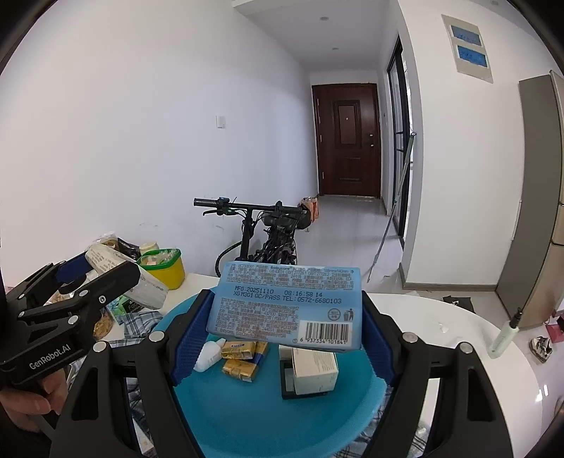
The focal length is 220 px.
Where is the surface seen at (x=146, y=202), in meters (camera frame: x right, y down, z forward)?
(-0.589, -0.144, 0.814)

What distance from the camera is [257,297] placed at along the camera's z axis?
0.101 meters

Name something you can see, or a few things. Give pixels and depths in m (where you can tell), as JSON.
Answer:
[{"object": "light blue wipes pack", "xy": [286, 307], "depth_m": 0.096}, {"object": "basin", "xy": [268, 416], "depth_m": 0.236}, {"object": "white table", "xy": [458, 335]}]

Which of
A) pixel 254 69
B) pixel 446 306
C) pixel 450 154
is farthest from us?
pixel 254 69

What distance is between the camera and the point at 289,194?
2603 mm

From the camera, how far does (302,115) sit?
2.900m

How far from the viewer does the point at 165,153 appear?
2.847 feet

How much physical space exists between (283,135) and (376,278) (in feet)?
5.804

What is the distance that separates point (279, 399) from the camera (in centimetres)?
26.3

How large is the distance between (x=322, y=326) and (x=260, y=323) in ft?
0.092

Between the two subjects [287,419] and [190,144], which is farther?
[190,144]

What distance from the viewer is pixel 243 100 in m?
1.426

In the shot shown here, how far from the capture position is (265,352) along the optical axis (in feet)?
1.119

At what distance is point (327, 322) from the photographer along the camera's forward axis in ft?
0.292

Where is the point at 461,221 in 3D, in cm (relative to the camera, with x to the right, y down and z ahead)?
(126.5, -10.2, 113.0)

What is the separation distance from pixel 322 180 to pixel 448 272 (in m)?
3.152

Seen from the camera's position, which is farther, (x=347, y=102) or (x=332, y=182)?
(x=332, y=182)

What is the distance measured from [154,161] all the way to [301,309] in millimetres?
997
